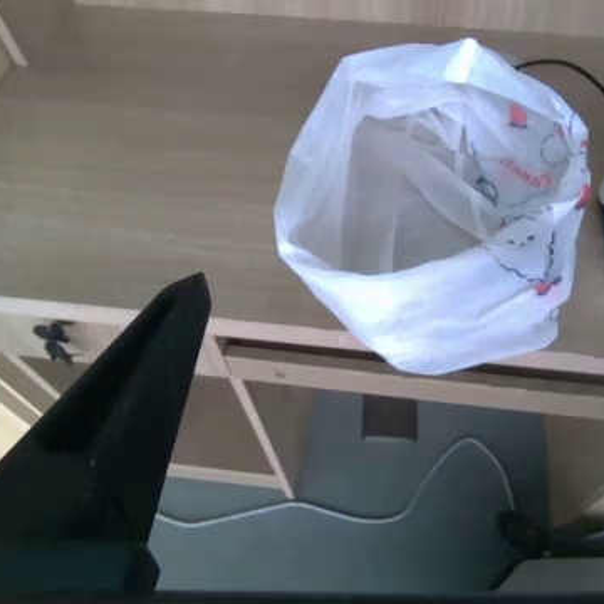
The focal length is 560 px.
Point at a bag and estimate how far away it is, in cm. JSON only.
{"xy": [435, 195], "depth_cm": 53.8}
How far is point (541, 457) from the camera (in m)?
1.12
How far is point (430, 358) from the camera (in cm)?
40.9
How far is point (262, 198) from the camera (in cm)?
54.4
